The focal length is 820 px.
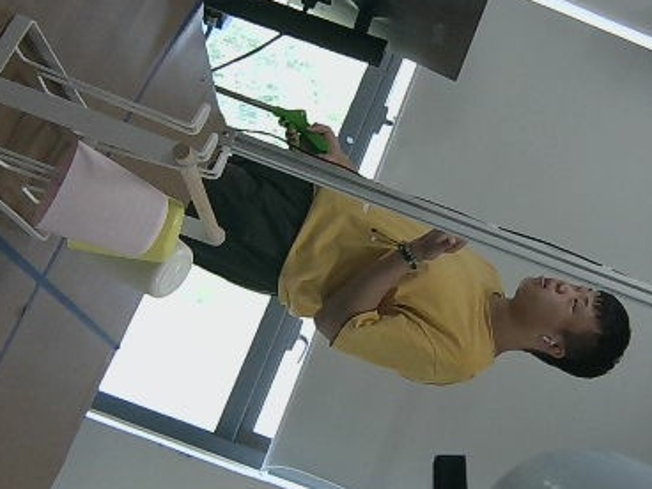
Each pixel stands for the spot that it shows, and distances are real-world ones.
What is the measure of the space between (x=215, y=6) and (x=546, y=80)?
1.743 meters

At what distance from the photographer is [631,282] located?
52.44 inches

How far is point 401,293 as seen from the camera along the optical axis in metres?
1.676

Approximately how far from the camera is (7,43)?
2.222 feet

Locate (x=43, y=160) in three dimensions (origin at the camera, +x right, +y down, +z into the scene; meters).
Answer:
(-0.271, -0.082, 0.831)

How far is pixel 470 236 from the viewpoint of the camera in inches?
53.64

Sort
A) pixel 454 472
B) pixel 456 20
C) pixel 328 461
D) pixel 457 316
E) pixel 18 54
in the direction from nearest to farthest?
1. pixel 454 472
2. pixel 18 54
3. pixel 456 20
4. pixel 457 316
5. pixel 328 461

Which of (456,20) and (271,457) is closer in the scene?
(456,20)

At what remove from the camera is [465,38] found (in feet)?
3.819

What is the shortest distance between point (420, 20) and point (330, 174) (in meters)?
0.320

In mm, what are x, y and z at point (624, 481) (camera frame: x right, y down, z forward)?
(63, 50, 170)

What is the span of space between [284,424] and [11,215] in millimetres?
1835

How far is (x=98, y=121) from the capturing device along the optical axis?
2.162 ft

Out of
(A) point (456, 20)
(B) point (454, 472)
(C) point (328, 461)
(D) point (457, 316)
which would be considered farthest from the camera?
(C) point (328, 461)

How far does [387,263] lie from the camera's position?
5.325 feet

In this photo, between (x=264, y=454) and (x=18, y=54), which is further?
(x=264, y=454)

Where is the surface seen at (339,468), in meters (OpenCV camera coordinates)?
(0.041, 0.675, 2.497)

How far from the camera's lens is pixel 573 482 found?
0.175m

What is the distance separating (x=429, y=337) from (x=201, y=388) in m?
1.249

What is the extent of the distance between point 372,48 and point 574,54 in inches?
68.47

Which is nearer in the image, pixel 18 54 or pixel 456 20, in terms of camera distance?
pixel 18 54

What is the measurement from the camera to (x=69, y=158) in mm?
648

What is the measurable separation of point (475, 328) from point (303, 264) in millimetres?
384
